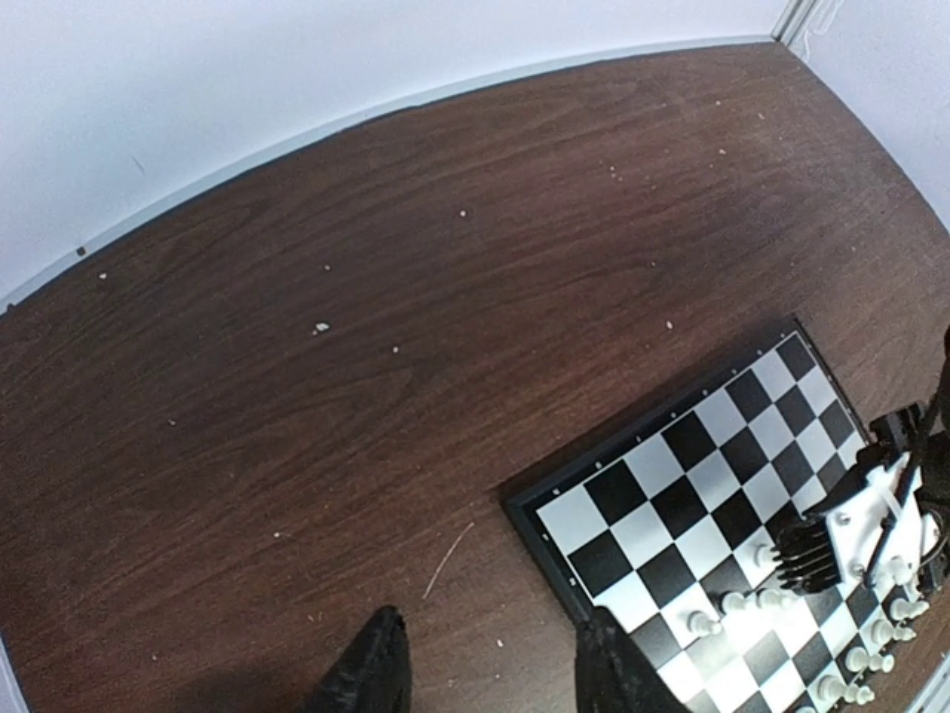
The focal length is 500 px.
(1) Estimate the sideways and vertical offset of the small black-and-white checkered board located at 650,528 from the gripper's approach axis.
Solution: 9.8 centimeters right; 12.1 centimeters down
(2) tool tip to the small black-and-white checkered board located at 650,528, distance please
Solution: Approx. 22.4 centimeters
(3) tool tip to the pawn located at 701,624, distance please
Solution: Approx. 24.3 centimeters
